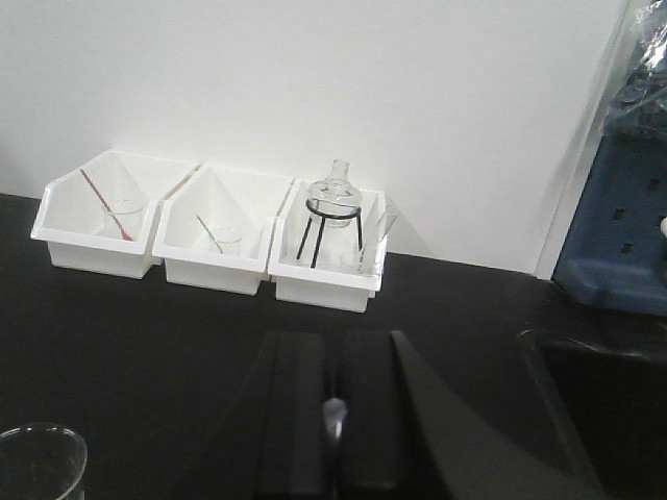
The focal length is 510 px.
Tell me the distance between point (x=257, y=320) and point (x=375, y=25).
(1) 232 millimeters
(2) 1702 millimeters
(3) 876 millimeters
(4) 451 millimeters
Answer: 4
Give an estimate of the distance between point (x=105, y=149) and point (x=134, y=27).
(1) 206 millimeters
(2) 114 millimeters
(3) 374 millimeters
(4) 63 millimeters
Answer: 1
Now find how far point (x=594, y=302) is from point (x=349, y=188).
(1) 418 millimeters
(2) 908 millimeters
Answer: 1
